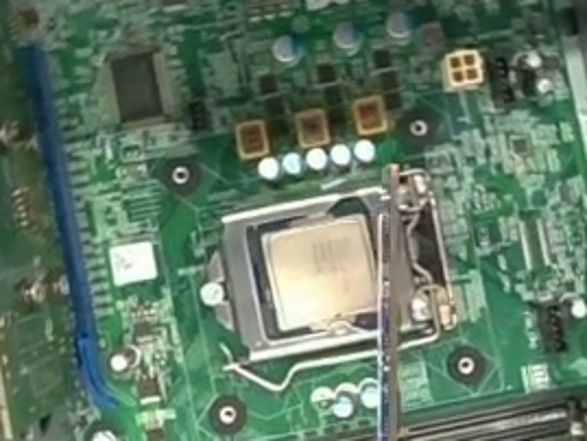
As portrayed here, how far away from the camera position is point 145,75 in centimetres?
26.9

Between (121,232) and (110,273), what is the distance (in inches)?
0.52

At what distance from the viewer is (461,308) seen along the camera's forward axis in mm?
268

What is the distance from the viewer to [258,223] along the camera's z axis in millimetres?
265

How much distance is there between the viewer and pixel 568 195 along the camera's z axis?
26.7 cm

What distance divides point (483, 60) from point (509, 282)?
0.07m

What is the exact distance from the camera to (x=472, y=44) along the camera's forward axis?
10.55 inches

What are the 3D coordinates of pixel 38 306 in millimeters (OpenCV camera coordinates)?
(-66, 22, 229)

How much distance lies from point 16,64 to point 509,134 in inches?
5.85

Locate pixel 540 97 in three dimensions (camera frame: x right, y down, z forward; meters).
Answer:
(0.077, -0.039, 0.267)

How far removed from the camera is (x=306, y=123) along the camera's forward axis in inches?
10.35

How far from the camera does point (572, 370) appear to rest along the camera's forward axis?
0.875 ft

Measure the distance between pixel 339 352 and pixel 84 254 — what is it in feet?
0.28

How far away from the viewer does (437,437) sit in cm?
26.4

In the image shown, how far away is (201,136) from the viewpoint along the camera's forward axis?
0.27 meters

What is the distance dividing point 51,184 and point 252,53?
0.07 meters

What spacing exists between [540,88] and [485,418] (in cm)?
10.2

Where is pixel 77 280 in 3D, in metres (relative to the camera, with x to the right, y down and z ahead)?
(-0.064, 0.018, 0.263)
